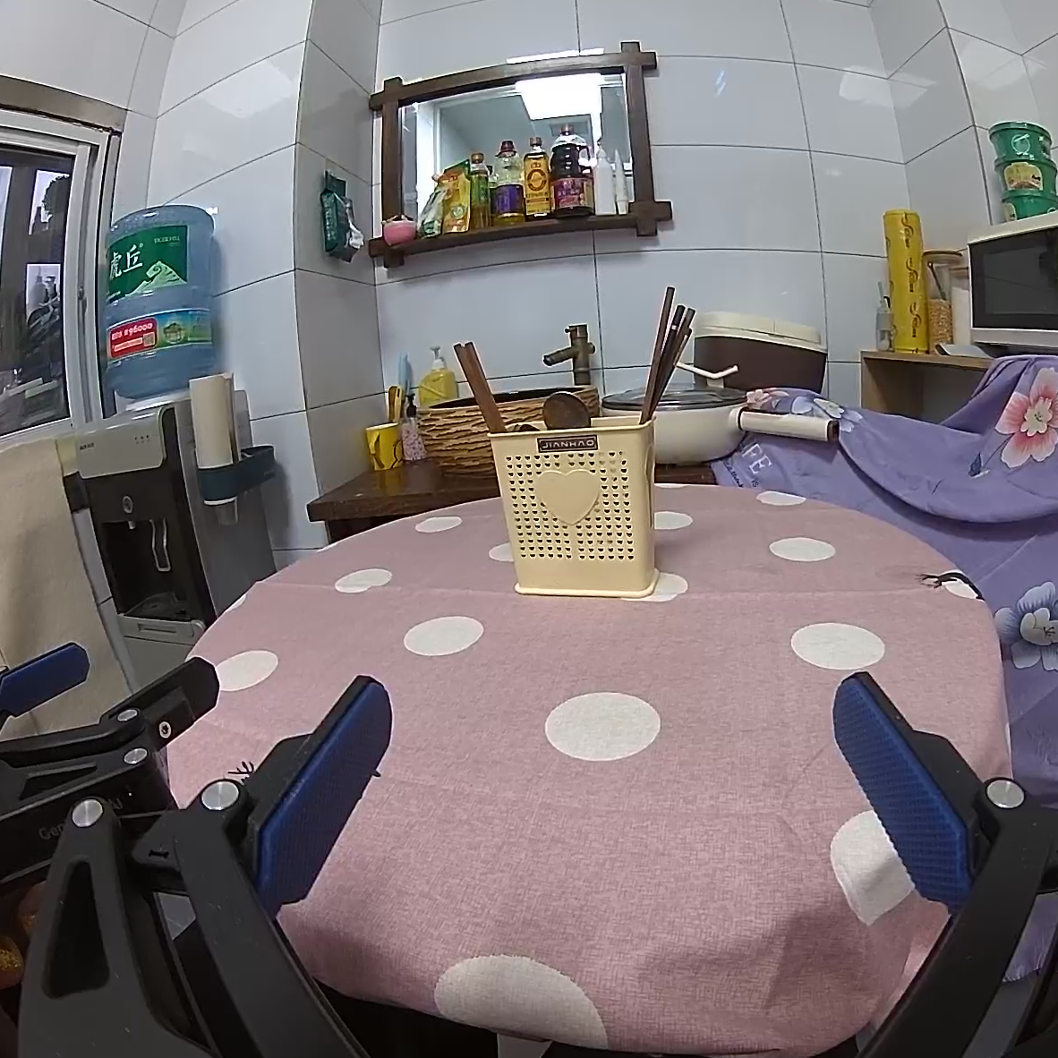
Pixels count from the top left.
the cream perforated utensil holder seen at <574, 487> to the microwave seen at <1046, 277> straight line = 35.3 inches
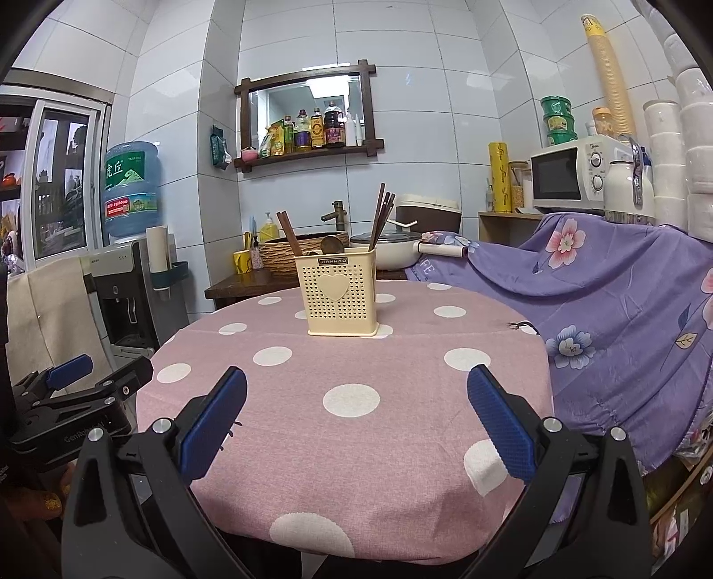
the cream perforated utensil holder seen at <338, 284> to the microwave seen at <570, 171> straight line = 35.3 inches
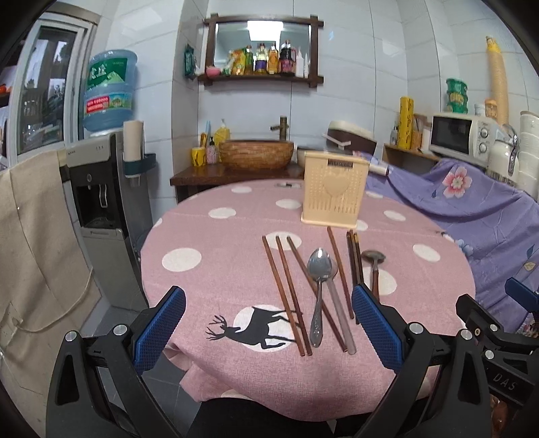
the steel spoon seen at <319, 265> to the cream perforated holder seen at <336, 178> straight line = 8.0 inches
